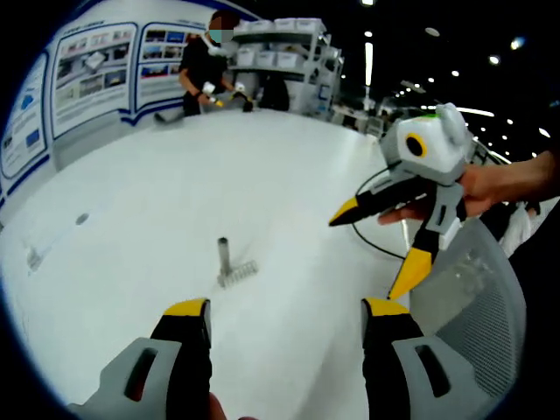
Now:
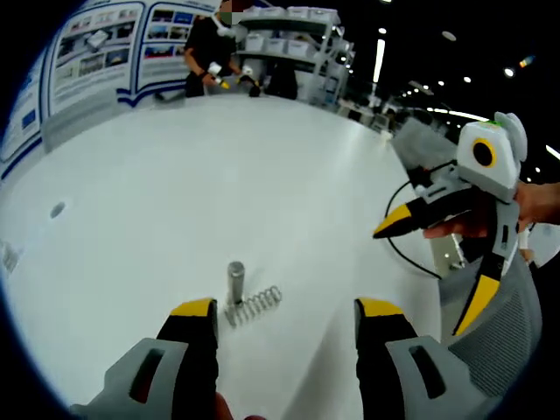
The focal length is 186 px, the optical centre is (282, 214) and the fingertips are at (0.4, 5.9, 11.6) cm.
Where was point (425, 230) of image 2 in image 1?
[378, 218]
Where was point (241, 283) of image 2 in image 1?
[228, 251]
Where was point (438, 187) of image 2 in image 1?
[384, 180]
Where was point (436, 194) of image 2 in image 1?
[381, 186]
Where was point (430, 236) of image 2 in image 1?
[383, 223]
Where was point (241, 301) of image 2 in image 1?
[230, 270]
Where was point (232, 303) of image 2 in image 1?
[223, 273]
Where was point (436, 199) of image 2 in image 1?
[381, 190]
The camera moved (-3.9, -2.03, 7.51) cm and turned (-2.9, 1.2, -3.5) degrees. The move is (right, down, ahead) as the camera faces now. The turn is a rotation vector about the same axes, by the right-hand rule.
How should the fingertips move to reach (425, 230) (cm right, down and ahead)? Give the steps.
Match in image 1: (378, 218)
Lens distortion: too large to triangulate
Depth by eye ≈ 17.1 cm
Right of the camera ≈ 16.8 cm
Down from the camera ≈ 1.9 cm
From the fingertips = (right, down, depth) − fingertips = (16.8, 1.9, 17.1) − (0.4, 5.9, 11.6) = (16.4, -4.0, 5.5) cm
If I closed now, would that point be between the fingertips? no
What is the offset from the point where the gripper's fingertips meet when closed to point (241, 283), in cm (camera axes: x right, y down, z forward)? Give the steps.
Match in image 1: (228, 251)
Lens distortion: small
With the camera's turn undone = (228, 251) rotated by (2.9, -1.2, 3.5) degrees = (222, 238)
Parallax in y = 238 − 283 = -45 px
Pixels from centre = 238 − 214 = 24 px
Depth = (focal length × move down − pixels from centre × move ahead) ÷ parallax = (186 × (-2.03) − 24 × 7.51) ÷ (-45) = (-377.58 − 180.24) ÷ (-45) = -557.82 ÷ (-45) = 12.4 cm
Right of the camera ≈ -2.9 cm
Down from the camera ≈ 4.9 cm
From the fingertips = (right, down, depth) − fingertips = (-2.9, 4.9, 12.4) − (0.4, 5.9, 11.6) = (-3.3, -1.0, 0.8) cm
If I closed now, would that point be between the fingertips? maybe
